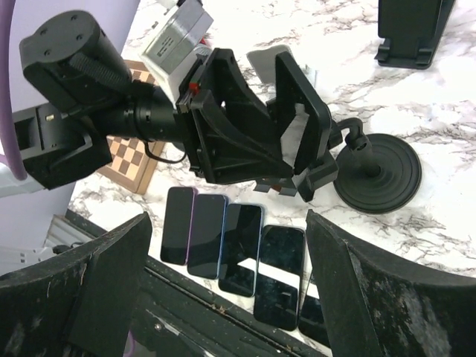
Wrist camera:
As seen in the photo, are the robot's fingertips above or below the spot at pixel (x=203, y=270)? above
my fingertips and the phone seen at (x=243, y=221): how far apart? 340 mm
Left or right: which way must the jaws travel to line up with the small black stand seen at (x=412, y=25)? right
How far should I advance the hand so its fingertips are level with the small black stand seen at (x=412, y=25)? 302 mm
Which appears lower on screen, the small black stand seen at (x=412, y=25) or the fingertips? the fingertips
